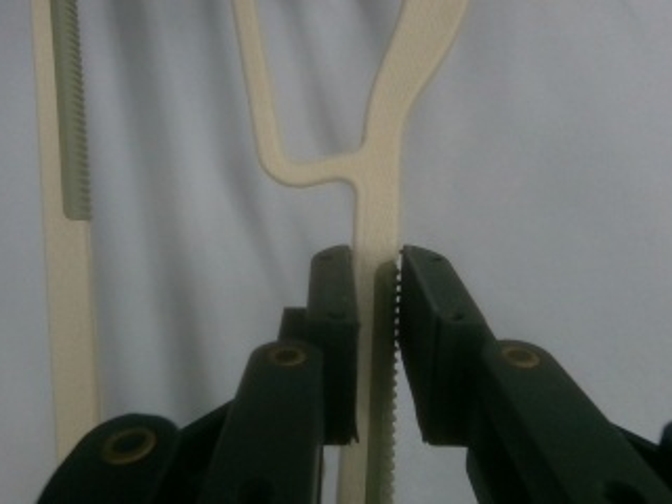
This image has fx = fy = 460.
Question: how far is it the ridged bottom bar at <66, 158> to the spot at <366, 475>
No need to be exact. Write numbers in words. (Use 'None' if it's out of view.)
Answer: Nine centimetres.

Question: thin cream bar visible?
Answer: Yep.

